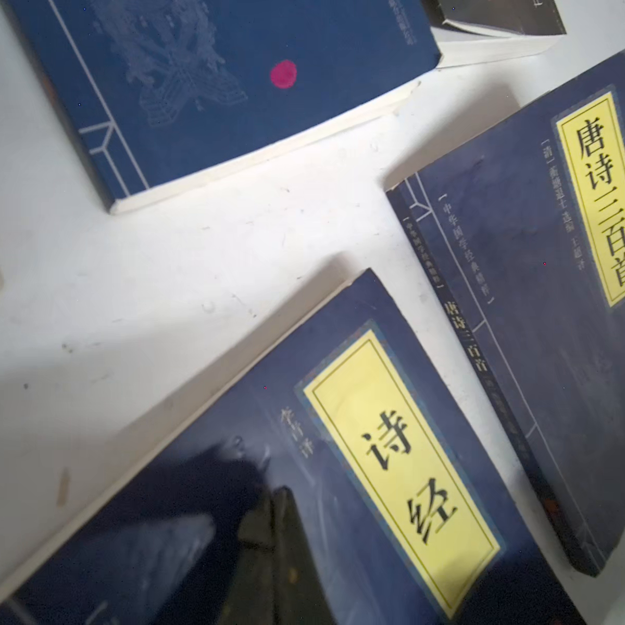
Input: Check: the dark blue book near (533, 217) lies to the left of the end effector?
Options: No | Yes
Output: No
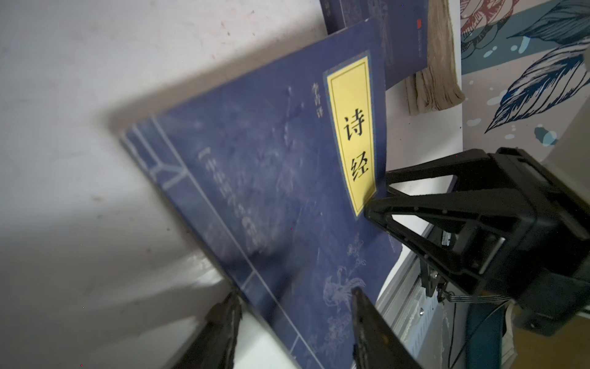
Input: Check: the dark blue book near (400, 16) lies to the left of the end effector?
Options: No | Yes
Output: No
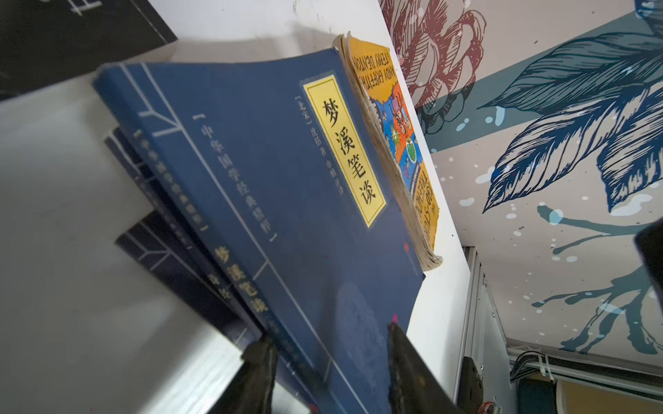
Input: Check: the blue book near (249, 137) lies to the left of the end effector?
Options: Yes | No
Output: Yes
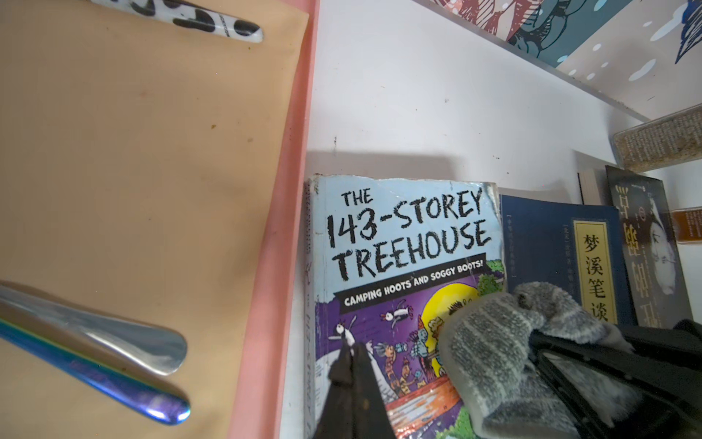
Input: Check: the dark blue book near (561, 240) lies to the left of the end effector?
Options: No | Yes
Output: No
